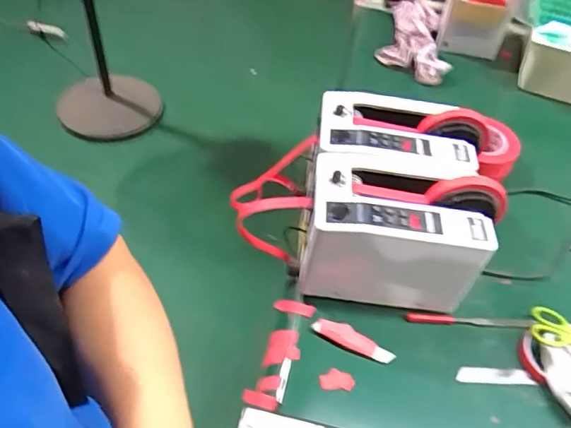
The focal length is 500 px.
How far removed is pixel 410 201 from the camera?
61.9cm

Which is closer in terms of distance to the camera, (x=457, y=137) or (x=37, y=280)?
(x=37, y=280)

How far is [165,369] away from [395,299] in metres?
0.388

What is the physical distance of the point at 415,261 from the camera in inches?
23.56

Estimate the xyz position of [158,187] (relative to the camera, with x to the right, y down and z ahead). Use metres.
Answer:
(-0.518, -0.108, 2.035)

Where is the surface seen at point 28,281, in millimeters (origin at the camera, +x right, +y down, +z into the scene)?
(-162, 43, 314)

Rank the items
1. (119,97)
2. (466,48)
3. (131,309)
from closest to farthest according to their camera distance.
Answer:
(131,309)
(466,48)
(119,97)

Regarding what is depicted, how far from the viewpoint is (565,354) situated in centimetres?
61.6

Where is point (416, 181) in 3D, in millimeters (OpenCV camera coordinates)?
(170, -43, 645)

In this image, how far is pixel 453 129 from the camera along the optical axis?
26.90 inches

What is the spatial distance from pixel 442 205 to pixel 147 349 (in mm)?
401

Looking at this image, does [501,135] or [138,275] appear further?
[501,135]

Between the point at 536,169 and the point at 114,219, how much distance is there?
29.35 inches

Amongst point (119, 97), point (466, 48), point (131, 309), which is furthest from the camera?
point (119, 97)

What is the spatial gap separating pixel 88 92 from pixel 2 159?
1869 millimetres

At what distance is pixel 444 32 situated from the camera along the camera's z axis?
1.180 m

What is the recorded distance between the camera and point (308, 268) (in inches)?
25.17

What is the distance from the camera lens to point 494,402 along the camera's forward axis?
1.961 ft

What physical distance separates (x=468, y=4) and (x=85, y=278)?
0.995 metres

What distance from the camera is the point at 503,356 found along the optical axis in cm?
63.6

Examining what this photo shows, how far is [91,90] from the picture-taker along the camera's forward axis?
2.001 m

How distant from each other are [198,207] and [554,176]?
1381mm

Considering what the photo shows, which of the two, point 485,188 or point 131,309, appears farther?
point 485,188
